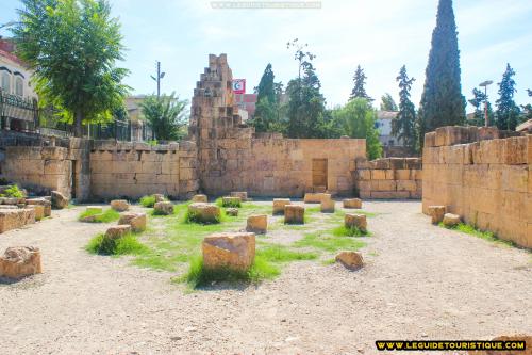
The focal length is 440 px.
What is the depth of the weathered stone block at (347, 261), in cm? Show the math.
Opposite edges: (335, 259), (363, 260)
Real size ≈ 39.7 cm
Size in pixels = √((363 - 335)² + (260 - 259)²) = 28 px
Distance = focal length × real size / size in pixels = 440 × 39.7 / 28 = 623.9 cm
